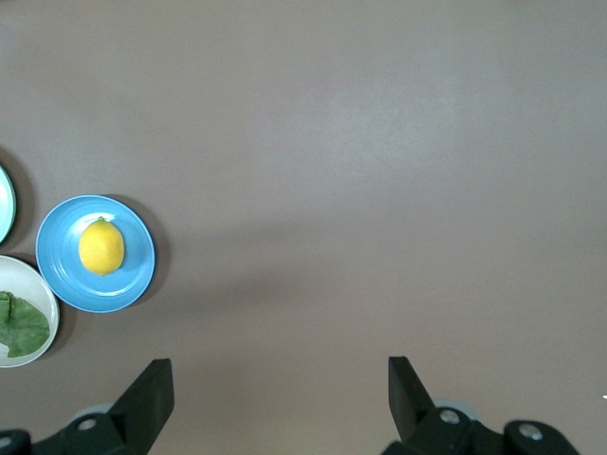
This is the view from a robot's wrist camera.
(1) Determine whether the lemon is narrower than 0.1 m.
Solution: Yes.
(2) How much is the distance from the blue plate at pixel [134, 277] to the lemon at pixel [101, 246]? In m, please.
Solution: Roughly 0.084 m.
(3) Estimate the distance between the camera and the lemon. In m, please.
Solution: Roughly 0.558 m.
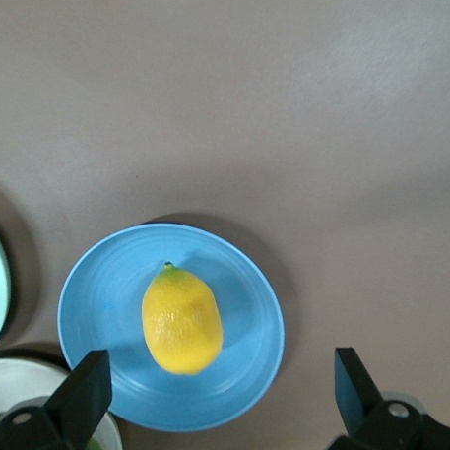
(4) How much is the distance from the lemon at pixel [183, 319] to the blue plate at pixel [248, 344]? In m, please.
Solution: Roughly 0.085 m.
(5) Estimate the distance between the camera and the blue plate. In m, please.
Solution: Roughly 0.339 m.
